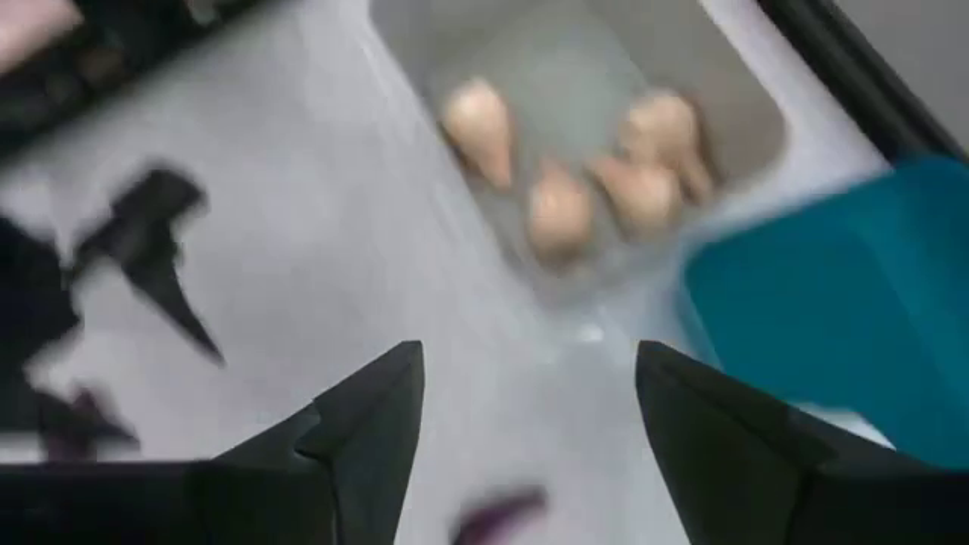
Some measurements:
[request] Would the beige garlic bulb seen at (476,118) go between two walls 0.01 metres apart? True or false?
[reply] false
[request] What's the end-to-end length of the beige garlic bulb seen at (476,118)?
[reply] 0.055 metres or so.
